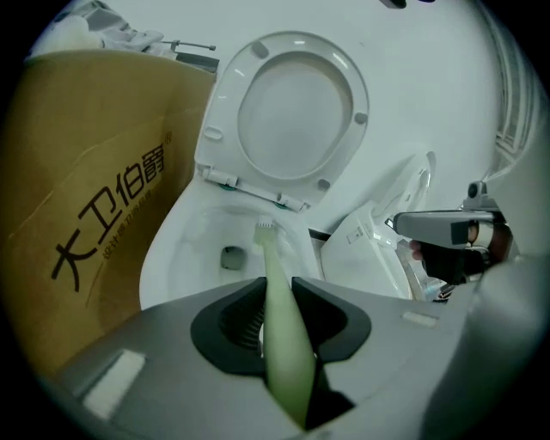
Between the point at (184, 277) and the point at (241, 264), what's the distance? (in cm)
Roughly 23 centimetres in a straight line.

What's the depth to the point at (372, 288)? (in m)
0.51 metres, roughly.

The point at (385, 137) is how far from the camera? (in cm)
About 45 centimetres from the camera.

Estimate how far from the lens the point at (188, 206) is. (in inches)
Somewhere near 10 inches.

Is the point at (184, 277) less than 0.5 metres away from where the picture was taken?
yes

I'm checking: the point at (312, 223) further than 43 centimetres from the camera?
yes

